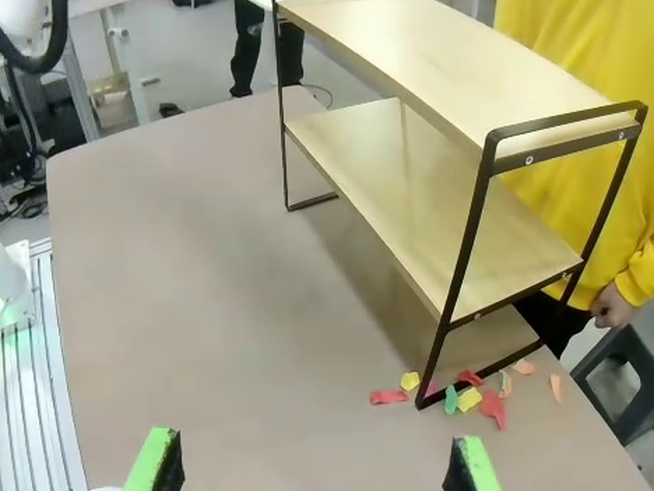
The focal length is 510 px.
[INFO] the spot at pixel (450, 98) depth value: 0.361 meters
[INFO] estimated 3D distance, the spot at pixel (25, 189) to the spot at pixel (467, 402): 2.201 meters
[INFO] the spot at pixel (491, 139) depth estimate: 0.302 meters
